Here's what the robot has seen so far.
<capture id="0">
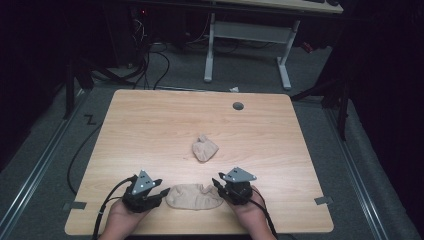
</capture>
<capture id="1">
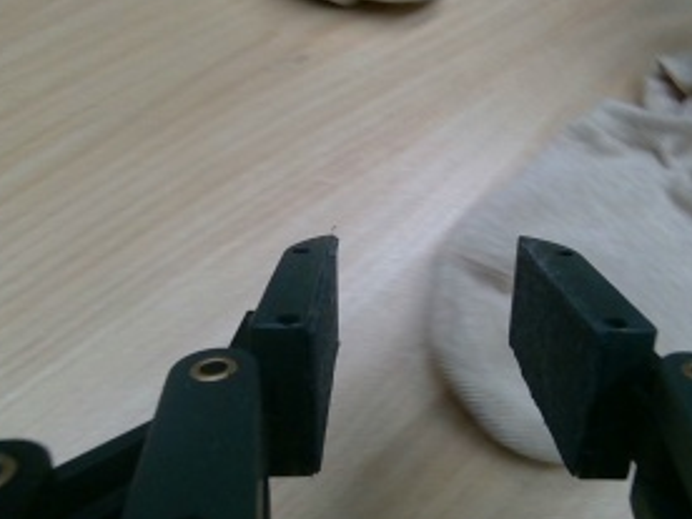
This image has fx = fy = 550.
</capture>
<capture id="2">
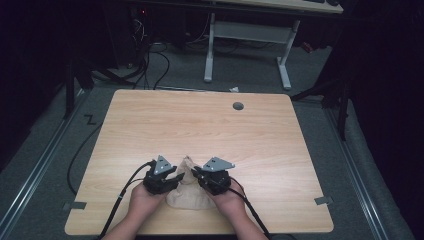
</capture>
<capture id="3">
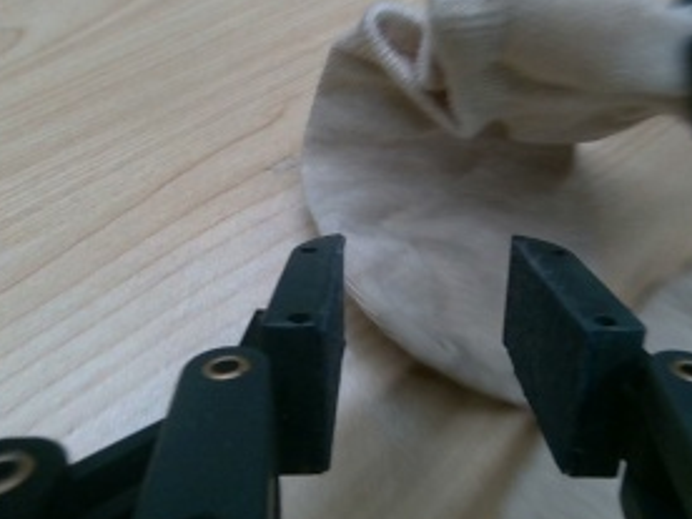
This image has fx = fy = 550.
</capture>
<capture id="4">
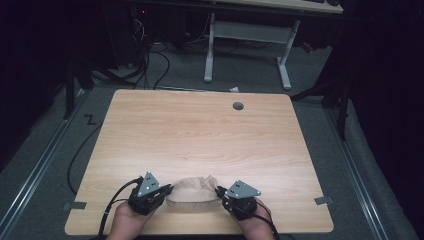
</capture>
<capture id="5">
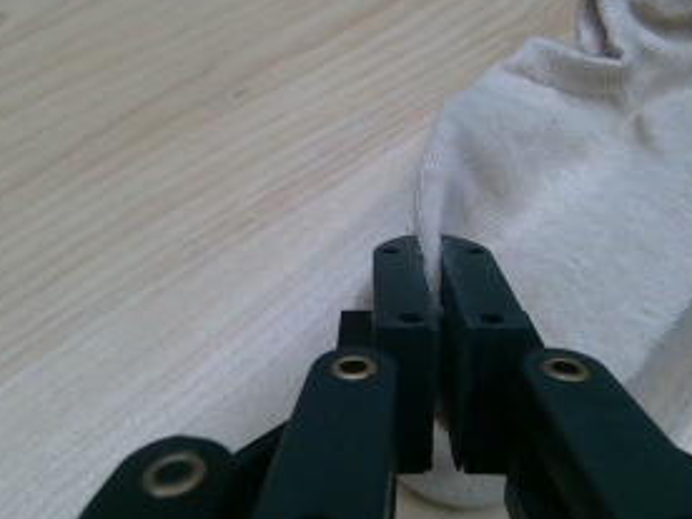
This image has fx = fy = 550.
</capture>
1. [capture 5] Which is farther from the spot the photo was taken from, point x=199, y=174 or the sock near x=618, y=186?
Point x=199, y=174
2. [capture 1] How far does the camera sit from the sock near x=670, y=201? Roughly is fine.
Approximately 17cm
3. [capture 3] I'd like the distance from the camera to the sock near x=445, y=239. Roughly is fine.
Approximately 14cm
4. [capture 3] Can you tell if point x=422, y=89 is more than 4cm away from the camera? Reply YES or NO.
YES
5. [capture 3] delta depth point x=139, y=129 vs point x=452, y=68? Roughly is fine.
Approximately 7cm
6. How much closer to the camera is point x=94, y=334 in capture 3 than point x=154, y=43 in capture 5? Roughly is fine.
10cm
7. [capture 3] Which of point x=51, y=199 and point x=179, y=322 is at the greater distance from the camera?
Point x=51, y=199
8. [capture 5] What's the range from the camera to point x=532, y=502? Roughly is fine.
Approximately 7cm
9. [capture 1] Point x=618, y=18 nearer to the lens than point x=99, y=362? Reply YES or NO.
NO
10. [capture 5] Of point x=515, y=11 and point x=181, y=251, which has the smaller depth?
Point x=181, y=251
